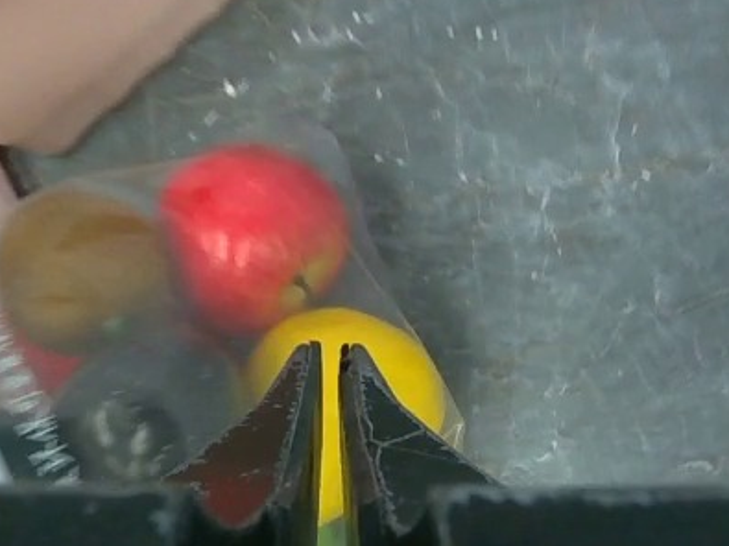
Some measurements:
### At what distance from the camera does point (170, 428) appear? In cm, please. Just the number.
22.5

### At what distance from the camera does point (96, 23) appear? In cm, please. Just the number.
28.9

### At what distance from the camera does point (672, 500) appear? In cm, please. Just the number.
3.5

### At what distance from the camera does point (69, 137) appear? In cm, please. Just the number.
35.1

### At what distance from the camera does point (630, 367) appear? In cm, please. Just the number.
30.8

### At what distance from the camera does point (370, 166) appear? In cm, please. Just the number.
34.0

